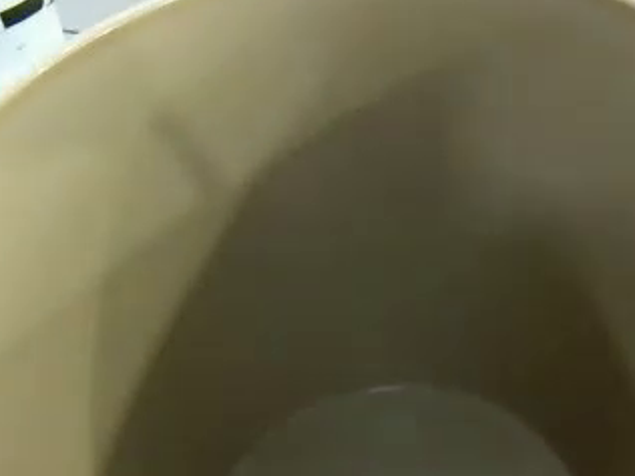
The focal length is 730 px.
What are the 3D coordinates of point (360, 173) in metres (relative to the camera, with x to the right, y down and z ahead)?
(0.008, -0.012, 0.131)

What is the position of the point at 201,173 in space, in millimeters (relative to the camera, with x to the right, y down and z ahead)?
(-20, -11, 123)

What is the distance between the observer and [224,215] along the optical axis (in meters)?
0.128

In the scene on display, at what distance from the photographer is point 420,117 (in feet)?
0.404

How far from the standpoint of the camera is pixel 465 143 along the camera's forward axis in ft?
0.402

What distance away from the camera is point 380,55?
0.393 feet

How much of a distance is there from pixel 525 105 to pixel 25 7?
0.823 meters

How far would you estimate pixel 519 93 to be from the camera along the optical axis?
0.370 feet

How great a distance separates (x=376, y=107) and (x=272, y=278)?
3.8cm

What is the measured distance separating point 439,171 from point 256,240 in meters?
0.035

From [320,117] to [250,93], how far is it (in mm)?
13

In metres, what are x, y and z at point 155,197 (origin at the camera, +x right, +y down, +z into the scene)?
(-0.027, -0.007, 0.120)

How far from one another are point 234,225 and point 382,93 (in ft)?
0.115

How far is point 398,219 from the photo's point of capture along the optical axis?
13.5 centimetres

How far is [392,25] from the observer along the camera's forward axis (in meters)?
0.117

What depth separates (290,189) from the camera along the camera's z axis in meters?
0.131

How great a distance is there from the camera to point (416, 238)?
0.135 metres

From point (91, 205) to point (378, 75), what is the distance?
0.169ft
